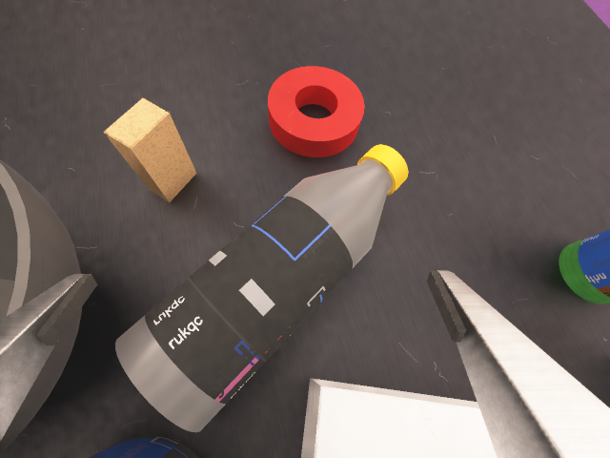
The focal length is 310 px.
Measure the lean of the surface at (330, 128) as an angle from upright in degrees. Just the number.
90
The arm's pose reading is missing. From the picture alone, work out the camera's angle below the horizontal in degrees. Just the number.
67
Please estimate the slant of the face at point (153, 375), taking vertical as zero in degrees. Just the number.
88
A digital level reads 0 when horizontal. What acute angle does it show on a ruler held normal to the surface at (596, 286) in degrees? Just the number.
1
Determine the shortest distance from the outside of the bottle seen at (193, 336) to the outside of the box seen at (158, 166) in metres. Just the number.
0.062
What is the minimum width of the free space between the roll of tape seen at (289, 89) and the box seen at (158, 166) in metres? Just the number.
0.064
